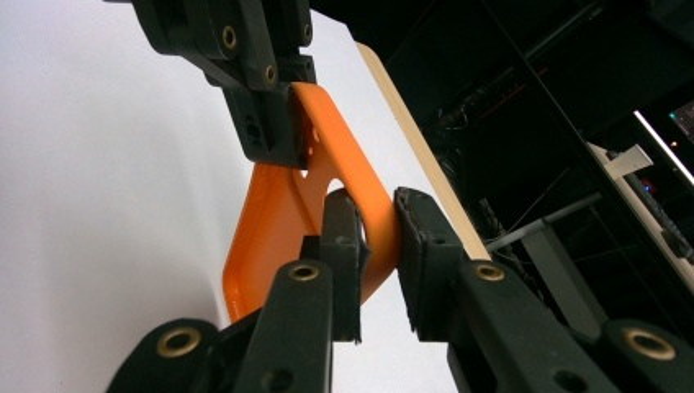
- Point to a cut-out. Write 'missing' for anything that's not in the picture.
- [279, 213]
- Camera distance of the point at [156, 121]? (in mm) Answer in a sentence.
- The camera is 269 mm from the point at [156, 121].
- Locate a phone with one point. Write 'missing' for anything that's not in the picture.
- missing
